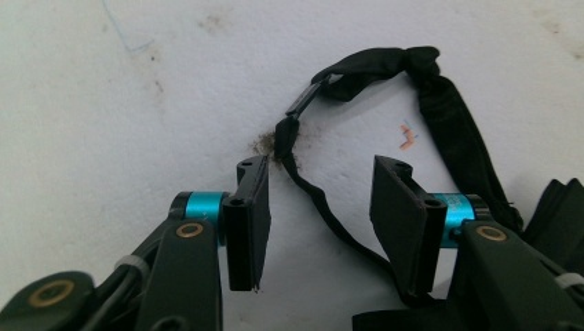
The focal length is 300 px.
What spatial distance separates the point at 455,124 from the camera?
0.127m

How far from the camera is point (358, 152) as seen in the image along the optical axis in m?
0.130

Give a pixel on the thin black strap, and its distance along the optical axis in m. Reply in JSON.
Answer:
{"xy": [324, 207], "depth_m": 0.122}

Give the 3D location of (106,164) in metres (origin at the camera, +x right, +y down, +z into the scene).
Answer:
(-0.082, 0.000, 0.131)

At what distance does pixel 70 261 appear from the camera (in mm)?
121

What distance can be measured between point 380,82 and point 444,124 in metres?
0.034

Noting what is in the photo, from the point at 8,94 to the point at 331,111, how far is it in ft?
0.498

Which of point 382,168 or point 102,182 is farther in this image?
point 102,182

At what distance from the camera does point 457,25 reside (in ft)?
0.474

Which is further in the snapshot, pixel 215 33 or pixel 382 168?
pixel 215 33

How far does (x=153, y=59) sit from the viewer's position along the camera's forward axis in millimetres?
143

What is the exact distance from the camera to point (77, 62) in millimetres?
144

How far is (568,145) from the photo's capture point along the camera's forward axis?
5.06 inches

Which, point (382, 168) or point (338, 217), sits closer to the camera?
point (382, 168)

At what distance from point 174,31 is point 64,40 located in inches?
2.17

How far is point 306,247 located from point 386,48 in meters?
0.093

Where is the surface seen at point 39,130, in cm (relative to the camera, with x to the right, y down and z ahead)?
(-11.6, -1.6, 13.6)

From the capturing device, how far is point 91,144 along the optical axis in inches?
5.25
